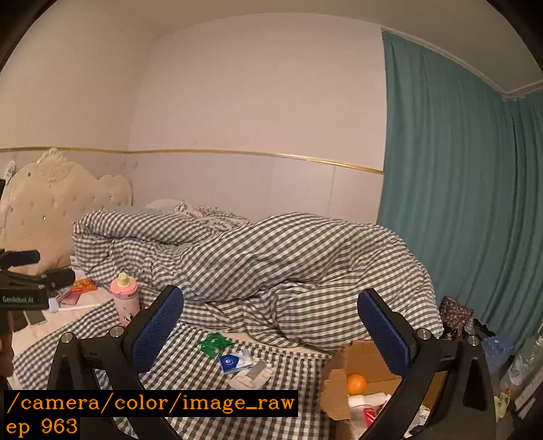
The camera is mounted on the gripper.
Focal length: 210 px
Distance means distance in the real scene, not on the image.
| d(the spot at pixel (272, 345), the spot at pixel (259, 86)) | 1.48 m |
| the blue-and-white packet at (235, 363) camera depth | 0.40 m |
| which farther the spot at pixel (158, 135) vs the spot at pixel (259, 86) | the spot at pixel (158, 135) |
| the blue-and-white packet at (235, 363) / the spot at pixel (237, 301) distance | 0.18 m |
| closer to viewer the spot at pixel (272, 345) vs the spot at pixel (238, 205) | the spot at pixel (272, 345) |
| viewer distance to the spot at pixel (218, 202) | 1.41 m |
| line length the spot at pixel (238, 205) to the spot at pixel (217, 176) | 0.26 m |
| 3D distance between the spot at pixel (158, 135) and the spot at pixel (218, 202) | 0.81 m |
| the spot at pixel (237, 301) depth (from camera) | 0.55 m |
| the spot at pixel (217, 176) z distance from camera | 1.38 m |
